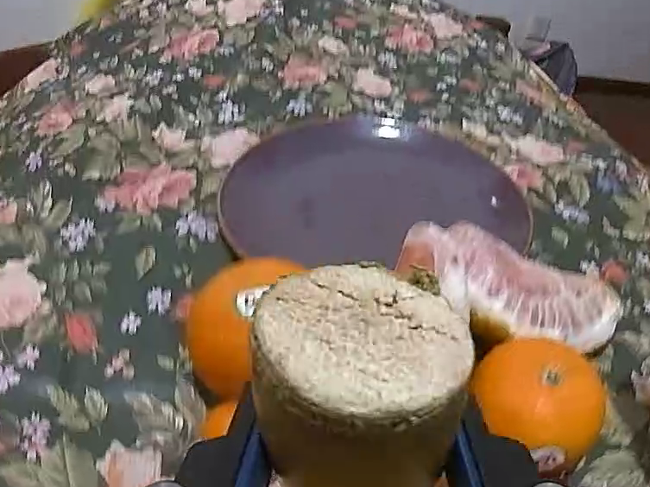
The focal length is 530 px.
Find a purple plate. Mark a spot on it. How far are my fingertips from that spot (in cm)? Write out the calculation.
Where the fingertips would meet: at (359, 399), depth ≈ 13.1 cm
Purple plate: at (327, 192), depth ≈ 34.3 cm
Ahead = object depth - fingertip depth = 34.3 - 13.1 = 21.2 cm
Right of the fingertips ≈ -2.1 cm
Down from the fingertips ≈ -7.9 cm
Distance = √(ahead² + right² + down²) = √(21.2² + (-2.1)² + (-7.9)²) = 22.7 cm
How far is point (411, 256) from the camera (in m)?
0.244
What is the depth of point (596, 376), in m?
0.211
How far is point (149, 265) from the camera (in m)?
0.274
